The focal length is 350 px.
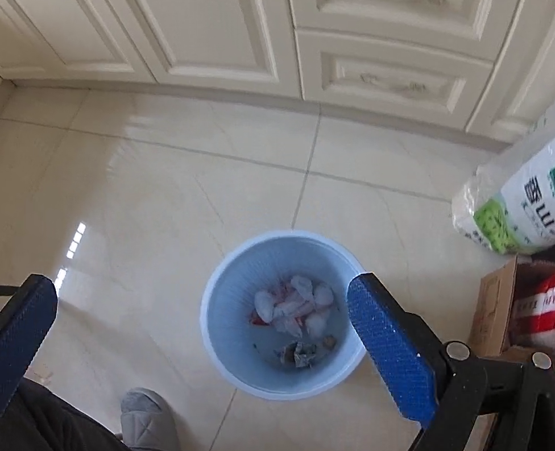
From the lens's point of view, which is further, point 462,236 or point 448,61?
point 462,236

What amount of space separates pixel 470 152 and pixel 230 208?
629 millimetres

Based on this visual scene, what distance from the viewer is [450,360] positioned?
77 millimetres

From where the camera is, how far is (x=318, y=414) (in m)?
0.643

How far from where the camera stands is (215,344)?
0.476m

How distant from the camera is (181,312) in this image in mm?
741

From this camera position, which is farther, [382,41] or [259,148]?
[259,148]

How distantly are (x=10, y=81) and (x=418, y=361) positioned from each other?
1592mm

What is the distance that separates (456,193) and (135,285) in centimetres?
79.3

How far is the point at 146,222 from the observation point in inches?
32.28

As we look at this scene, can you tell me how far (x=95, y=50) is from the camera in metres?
0.758

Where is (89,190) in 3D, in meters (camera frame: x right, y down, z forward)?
(-0.515, -0.087, 0.866)

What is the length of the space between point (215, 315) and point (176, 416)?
13.48 inches

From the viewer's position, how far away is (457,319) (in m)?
0.678

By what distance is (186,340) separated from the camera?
2.359 feet

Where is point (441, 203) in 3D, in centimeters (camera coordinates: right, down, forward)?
(39.1, -3.8, 76.5)

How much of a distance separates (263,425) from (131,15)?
0.919 metres

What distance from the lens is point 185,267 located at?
2.538 ft

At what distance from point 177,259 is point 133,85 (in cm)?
55.8

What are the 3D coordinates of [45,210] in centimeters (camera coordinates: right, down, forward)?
(-66.5, -2.8, 85.9)
